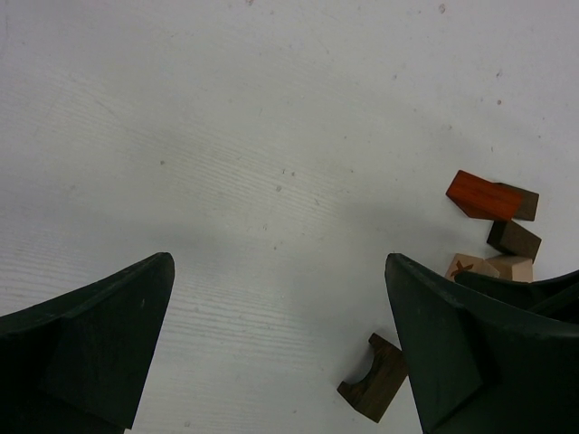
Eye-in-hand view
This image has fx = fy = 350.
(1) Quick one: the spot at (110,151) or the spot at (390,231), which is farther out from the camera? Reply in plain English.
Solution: The spot at (390,231) is the more distant one.
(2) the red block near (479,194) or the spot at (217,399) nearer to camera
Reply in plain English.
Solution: Going with the spot at (217,399).
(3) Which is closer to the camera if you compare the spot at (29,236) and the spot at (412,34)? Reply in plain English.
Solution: The spot at (29,236), by the look of it.
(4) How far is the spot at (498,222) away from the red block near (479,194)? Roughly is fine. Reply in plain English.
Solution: Roughly 6 cm.
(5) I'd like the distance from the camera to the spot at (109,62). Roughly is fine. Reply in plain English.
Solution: It's about 22 cm away.
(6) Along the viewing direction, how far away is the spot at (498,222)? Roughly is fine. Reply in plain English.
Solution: The camera is 36 cm from the spot at (498,222).
